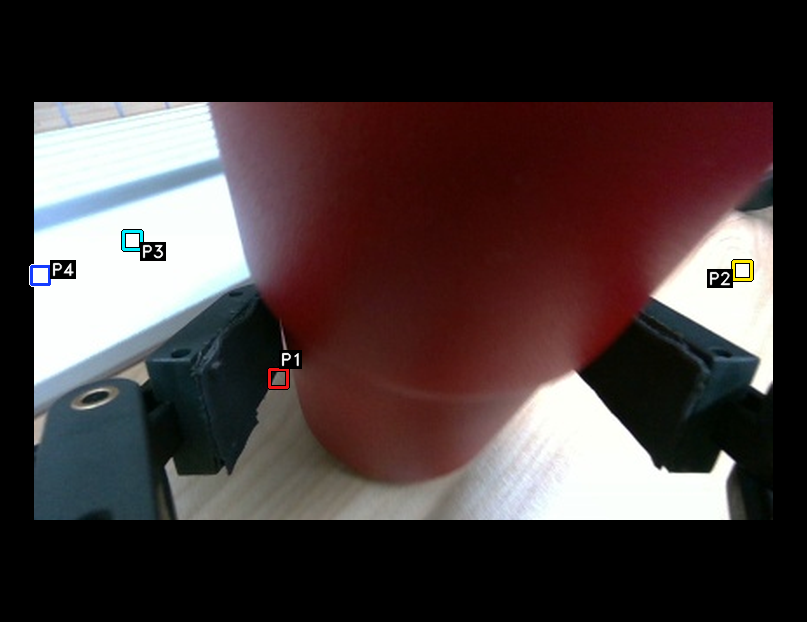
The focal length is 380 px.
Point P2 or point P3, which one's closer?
Point P3 is closest.
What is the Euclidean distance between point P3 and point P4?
Estimated: 3.1 cm.
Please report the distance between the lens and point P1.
Maybe 13.7 cm.
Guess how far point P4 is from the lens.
Estimated at 13.6 cm.
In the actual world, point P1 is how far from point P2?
About 27.4 cm.
